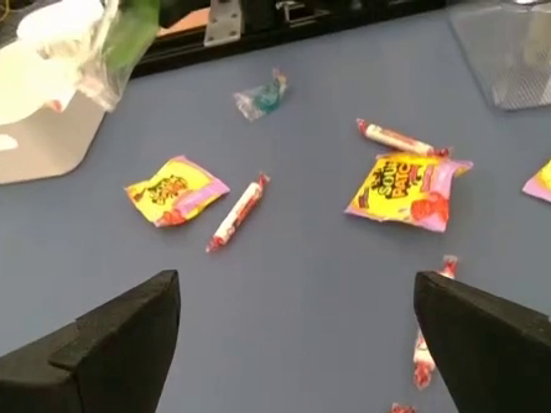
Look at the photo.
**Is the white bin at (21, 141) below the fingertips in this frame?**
no

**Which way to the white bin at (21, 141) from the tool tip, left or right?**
left

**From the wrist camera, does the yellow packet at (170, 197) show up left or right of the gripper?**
left

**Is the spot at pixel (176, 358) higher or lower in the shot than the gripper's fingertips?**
lower

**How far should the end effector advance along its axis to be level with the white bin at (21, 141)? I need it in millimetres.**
319 mm

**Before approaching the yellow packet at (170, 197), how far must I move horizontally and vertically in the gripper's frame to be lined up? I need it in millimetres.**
97 mm to the left, 46 mm down

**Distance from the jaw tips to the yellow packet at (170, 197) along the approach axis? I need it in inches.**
10.3 in

